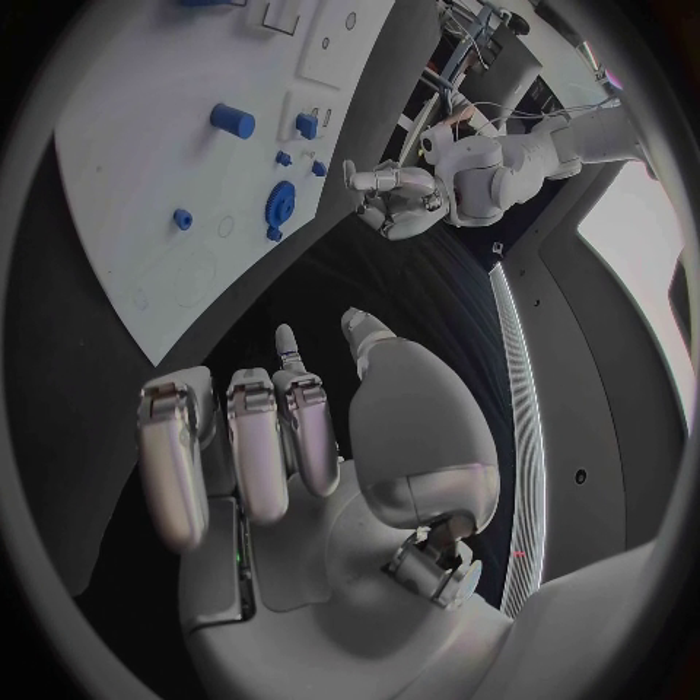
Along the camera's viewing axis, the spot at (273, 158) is 0.190m out.
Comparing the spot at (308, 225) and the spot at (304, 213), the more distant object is the spot at (308, 225).
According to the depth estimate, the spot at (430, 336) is 1.138m from the camera.
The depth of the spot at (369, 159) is 0.500m.
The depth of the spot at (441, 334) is 1.194m.
